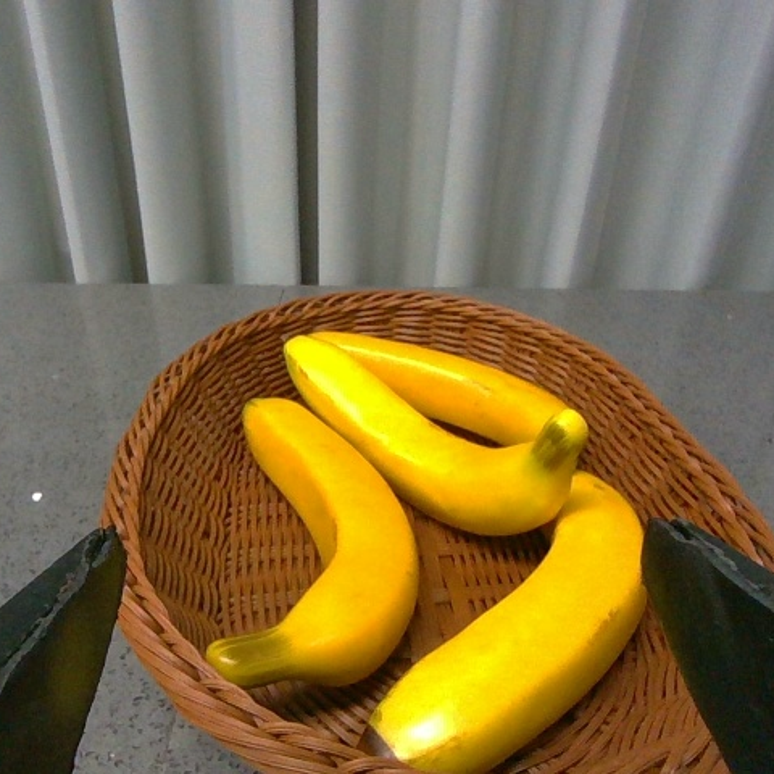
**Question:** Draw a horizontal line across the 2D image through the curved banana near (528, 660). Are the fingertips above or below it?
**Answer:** above

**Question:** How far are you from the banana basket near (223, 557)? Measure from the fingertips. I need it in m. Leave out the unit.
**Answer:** 0.217

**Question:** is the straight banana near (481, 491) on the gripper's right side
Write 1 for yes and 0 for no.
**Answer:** 1

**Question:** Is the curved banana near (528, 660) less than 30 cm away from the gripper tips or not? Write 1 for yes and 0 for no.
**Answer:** 1

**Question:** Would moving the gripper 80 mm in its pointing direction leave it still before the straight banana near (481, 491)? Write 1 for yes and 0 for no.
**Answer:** 1

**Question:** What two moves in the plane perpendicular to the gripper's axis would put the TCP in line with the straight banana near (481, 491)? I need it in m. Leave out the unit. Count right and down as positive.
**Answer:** 0.067, 0.111

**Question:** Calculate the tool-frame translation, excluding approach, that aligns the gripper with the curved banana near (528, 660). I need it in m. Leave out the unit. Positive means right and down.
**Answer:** 0.064, 0.114

